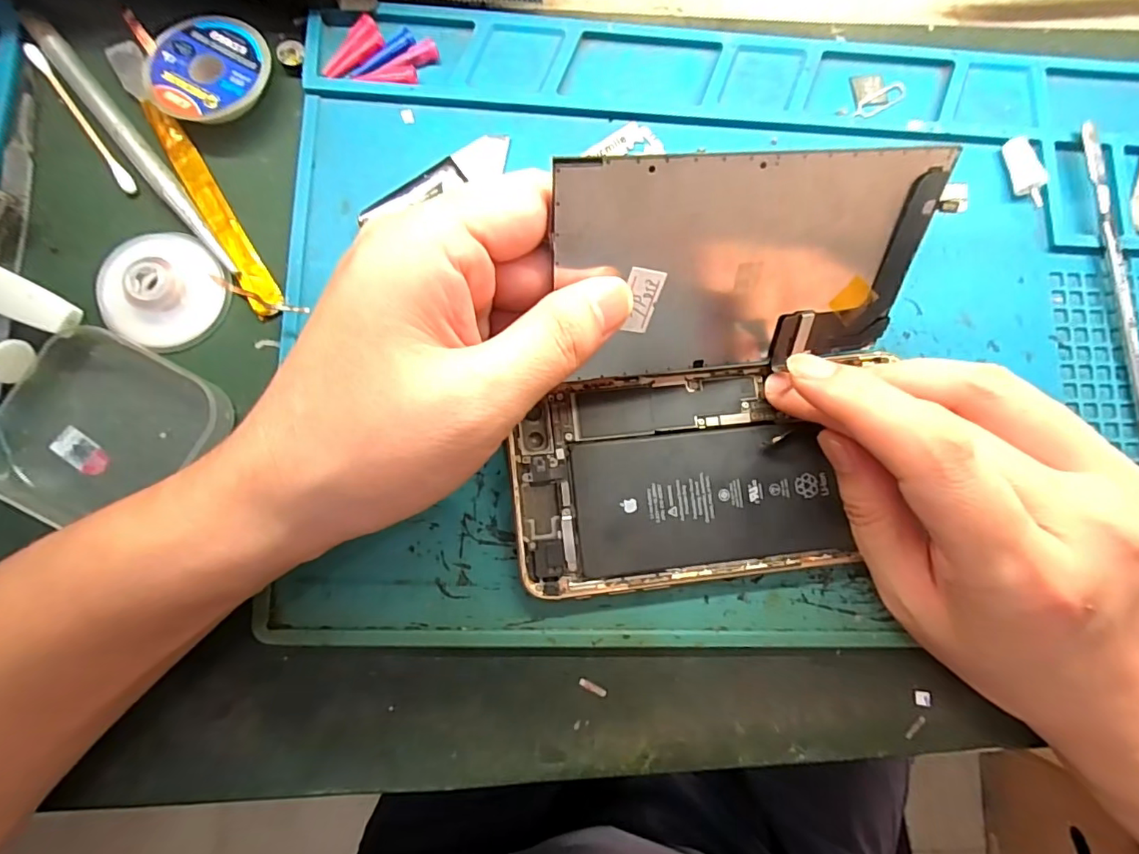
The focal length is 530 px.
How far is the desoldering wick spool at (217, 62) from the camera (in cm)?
19.9
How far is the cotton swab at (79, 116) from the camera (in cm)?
19.8
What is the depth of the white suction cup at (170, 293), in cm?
18.8
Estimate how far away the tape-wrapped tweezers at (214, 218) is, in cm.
19.9
